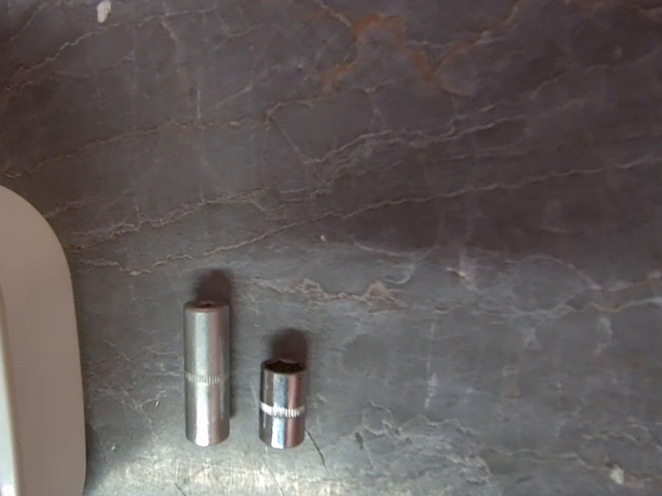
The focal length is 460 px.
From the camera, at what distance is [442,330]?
0.174 meters

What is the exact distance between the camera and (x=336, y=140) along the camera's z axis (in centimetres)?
16.7

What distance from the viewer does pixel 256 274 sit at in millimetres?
169

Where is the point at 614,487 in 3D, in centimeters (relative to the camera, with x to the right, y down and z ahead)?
(9.2, 7.6, 18.0)

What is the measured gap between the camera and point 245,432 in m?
0.174

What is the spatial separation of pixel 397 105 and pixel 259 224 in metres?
0.059

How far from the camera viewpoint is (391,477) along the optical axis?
17.8 centimetres

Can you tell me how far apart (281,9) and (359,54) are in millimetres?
31

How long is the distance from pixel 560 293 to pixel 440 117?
0.219ft

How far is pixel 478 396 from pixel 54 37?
0.198 metres

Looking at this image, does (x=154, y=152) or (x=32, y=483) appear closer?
(x=32, y=483)

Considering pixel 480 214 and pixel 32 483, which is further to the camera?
pixel 480 214

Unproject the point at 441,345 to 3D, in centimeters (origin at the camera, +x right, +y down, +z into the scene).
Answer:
(3.6, 3.2, 17.4)

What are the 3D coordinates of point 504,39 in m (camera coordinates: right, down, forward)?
(0.051, -0.061, 0.168)

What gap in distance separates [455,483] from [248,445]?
7.6 cm

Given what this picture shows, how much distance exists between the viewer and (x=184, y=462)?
17.4 centimetres

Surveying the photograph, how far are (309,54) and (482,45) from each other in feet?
0.178

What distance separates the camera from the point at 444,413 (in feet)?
0.579

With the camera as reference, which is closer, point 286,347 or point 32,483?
point 32,483

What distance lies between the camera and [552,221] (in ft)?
0.566

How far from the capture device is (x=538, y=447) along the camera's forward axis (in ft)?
0.585
